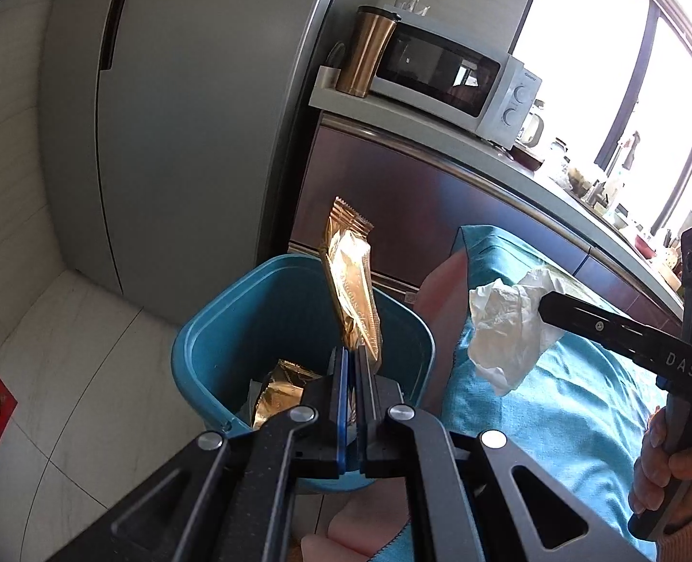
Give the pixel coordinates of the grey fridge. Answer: (176, 138)
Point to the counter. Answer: (441, 128)
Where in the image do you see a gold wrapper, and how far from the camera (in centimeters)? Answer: (352, 287), 14.0 cm
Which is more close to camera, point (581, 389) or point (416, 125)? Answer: Point (581, 389)
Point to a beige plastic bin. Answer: I can't answer that: there isn't a beige plastic bin in the photo.
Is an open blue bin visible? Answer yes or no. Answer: Yes
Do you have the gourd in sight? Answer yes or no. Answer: No
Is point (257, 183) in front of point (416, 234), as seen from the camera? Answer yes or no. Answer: Yes
